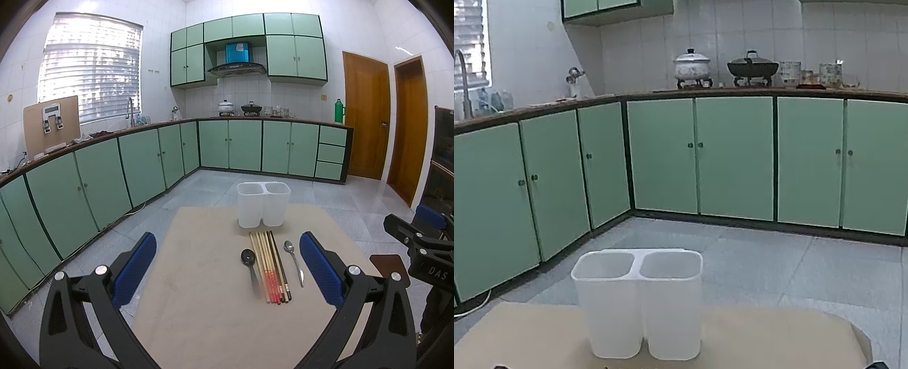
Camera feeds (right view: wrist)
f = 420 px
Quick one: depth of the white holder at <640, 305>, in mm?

Looks like 462 mm.

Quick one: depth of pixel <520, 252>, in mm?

Looks like 1794 mm.

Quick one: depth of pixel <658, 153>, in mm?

Looks like 2499 mm.

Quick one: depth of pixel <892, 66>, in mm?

Looks like 2241 mm.

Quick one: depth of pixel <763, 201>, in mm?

Looks like 2268 mm.

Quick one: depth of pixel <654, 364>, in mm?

Looks like 470 mm.

